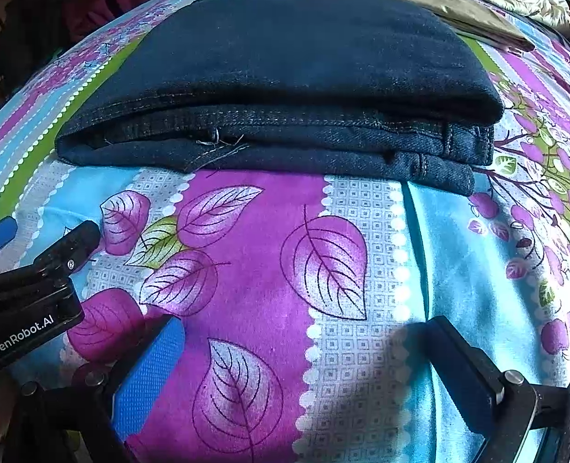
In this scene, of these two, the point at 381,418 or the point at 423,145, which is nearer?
the point at 381,418

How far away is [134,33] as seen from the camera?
0.33 metres

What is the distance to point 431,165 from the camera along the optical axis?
0.460 ft

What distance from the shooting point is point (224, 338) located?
0.11 meters

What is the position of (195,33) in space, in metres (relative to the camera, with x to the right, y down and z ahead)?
(-0.083, -0.177, 0.201)

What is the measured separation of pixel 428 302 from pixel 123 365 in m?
0.12

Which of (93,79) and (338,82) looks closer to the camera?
(338,82)

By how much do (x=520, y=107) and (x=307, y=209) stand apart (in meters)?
0.26

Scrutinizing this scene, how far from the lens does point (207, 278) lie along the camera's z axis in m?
0.12

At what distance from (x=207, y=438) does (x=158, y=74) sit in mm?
216

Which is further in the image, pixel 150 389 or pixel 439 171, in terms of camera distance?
pixel 439 171

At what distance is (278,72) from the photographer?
0.473 ft

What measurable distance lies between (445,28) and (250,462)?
0.32 m

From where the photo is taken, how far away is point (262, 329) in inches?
4.32

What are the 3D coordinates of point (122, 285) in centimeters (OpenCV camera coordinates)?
(-8.1, 2.6, 12.3)

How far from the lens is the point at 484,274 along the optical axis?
0.370 feet

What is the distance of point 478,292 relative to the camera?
0.11 metres

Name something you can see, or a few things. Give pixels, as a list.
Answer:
- beige folded cloth (444, 7)
